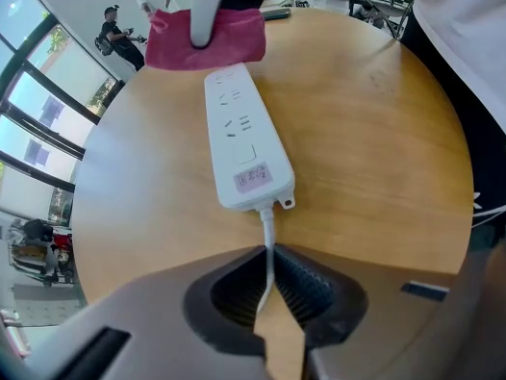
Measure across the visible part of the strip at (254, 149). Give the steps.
Real size ≈ 5.6 cm
Endpoints: (210, 157), (282, 145)
Size in the image = √((282 − 210)² + (157 − 145)²) = 73 px
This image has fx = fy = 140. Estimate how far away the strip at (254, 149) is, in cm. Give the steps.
Distance = focal length × real size / size in the image = 140 × 5.6 / 73 = 10.7 cm
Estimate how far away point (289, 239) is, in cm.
10.3
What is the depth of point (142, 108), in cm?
24.5
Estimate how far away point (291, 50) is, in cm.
18.7
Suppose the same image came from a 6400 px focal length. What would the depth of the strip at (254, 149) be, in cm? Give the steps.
Distance = focal length × real size / size in the image = 6400 × 5.6 / 73 = 491.0 cm
